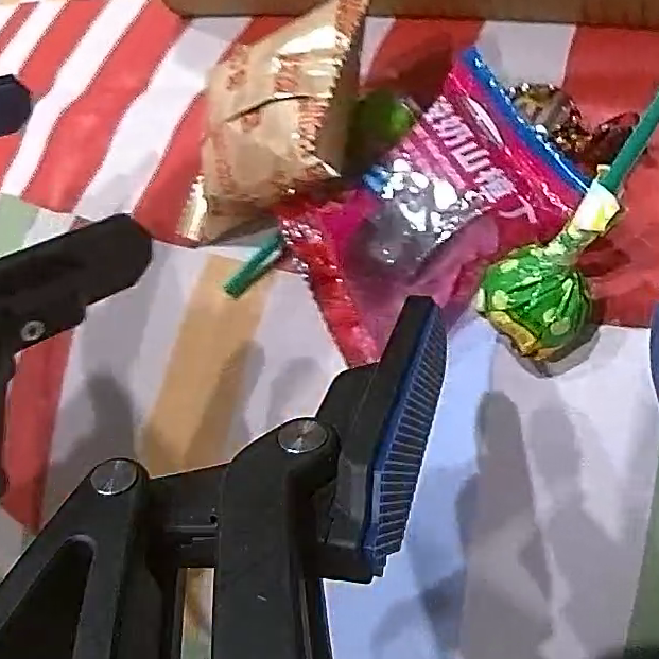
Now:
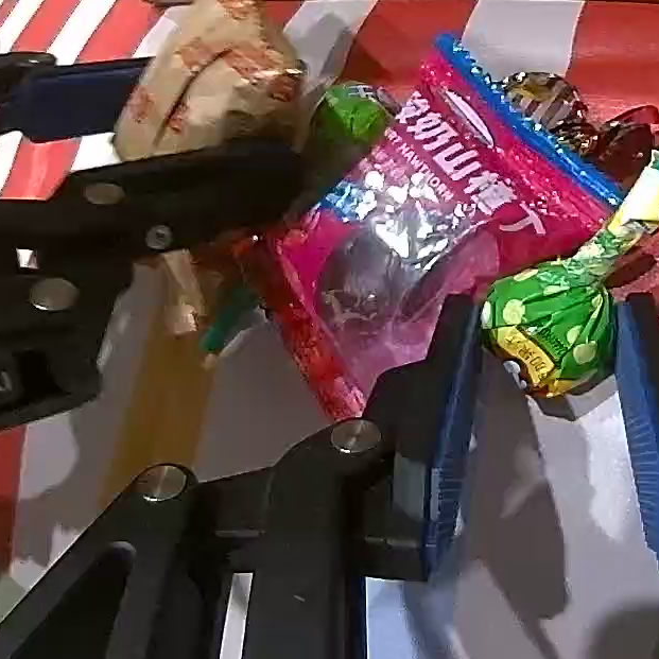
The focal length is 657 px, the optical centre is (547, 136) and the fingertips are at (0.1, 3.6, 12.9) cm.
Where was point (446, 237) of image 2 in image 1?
[456, 217]
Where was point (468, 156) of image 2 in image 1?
[480, 153]
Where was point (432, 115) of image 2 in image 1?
[454, 117]
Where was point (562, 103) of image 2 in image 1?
[561, 110]
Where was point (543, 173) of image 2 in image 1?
[539, 172]
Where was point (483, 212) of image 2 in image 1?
[488, 200]
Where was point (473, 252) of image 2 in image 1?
[477, 232]
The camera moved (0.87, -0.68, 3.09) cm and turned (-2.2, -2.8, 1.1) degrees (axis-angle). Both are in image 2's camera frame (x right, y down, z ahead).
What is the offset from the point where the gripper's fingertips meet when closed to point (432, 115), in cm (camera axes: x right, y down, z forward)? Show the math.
Same point in image 1: (454, 117)
Lens distortion: small
Without the rotation = (454, 117) rotated by (2.2, 2.8, -1.1) degrees = (486, 93)
Parallax in x = 486 - 432 = 54 px
Pixels from centre = 486 - 547 = -61 px
Depth = (focal length × move right - pixels from centre × move ahead) / parallax = (657 × 0.87 - (-61) × 3.09) / 54 = (571.59 - (-188.49)) / 54 = 760.08 / 54 = 14.1 cm
Right of the camera = (x - centre x) × depth / focal length = (432 - 547) × 14.1 / 657 = -2.5 cm
Down from the camera = (y - centre y) × depth / focal length = (115 - 136) × 14.1 / 657 = -0.5 cm
Offset = (right, down, depth) - fingertips = (-2.5, -0.5, 14.1) - (0.1, 3.6, 12.9) = (-2.6, -4.1, 1.2) cm
Would closing now pinch that exact spot? no
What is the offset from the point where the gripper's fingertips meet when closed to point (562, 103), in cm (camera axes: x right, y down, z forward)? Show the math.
Same point in image 1: (561, 110)
Lens distortion: small
Without the rotation = (561, 110) rotated by (2.2, 2.8, -1.1) degrees = (593, 84)
Parallax in x = 593 - 562 = 31 px
Pixels from centre = 593 - 547 = 46 px
Depth = (focal length × move right - pixels from centre × move ahead) / parallax = (657 × 0.87 - 46 × 3.09) / 31 = (571.59 - 142.14) / 31 = 429.45 / 31 = 13.9 cm
Right of the camera = (x - centre x) × depth / focal length = (562 - 547) × 13.9 / 657 = 0.3 cm
Down from the camera = (y - centre y) × depth / focal length = (103 - 136) × 13.9 / 657 = -0.7 cm
Offset = (right, down, depth) - fingertips = (0.3, -0.7, 13.9) - (0.1, 3.6, 12.9) = (0.2, -4.3, 1.0) cm
Would closing now pinch that exact spot? no
